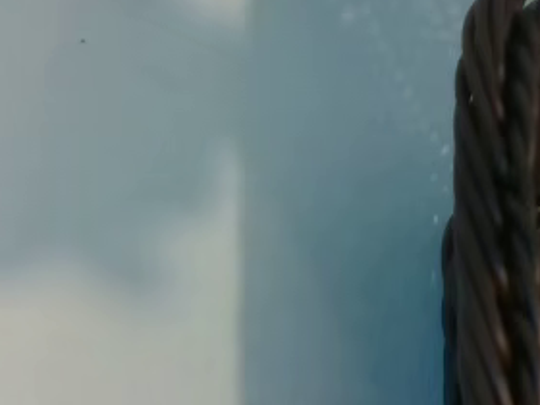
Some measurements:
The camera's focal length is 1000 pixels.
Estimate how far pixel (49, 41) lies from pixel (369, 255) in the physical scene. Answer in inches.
Around 4.2 inches, point to point.
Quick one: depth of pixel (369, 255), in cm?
Roughly 28.9 centimetres from the viewpoint.
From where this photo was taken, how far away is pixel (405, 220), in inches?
11.5 inches from the camera.
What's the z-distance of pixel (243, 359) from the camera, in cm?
That's 27.5 centimetres.
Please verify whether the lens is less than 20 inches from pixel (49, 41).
Yes
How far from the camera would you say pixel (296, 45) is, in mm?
About 298 millimetres.
